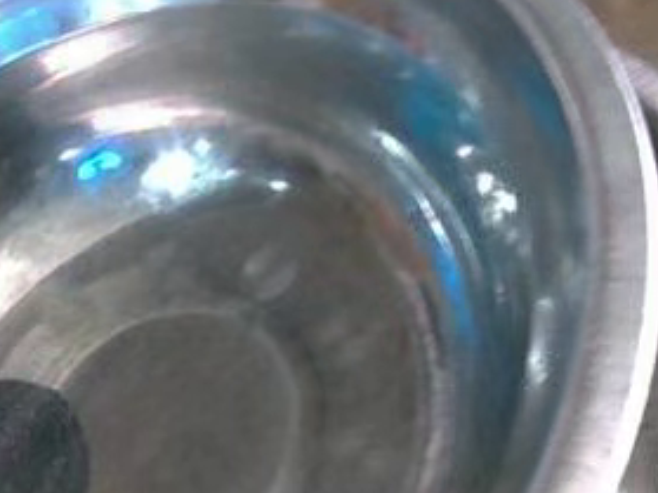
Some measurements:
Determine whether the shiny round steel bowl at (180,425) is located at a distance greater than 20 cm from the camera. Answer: No
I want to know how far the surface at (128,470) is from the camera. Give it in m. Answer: 0.150 m
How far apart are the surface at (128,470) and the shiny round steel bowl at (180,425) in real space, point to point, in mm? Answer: 11 mm
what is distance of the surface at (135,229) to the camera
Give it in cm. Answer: 17.3 cm
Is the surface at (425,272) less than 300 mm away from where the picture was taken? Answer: Yes
